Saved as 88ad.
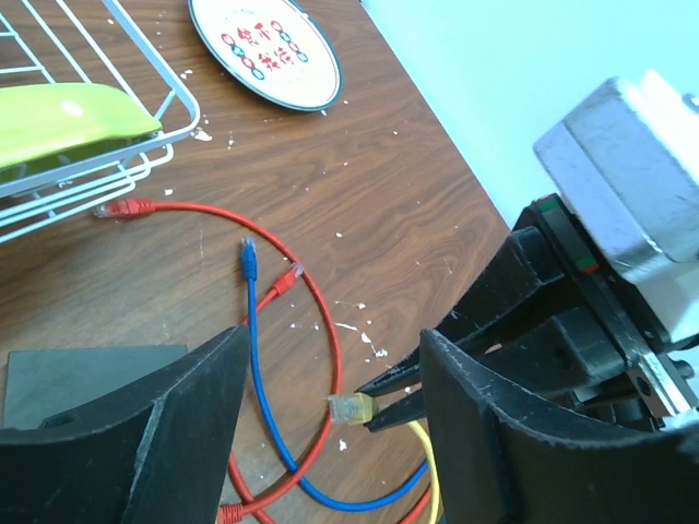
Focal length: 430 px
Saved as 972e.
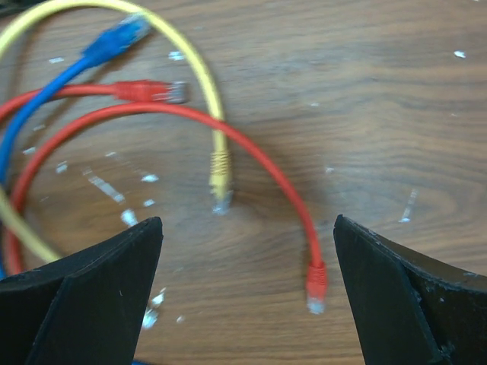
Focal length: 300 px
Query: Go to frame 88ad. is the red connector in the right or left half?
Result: Left.
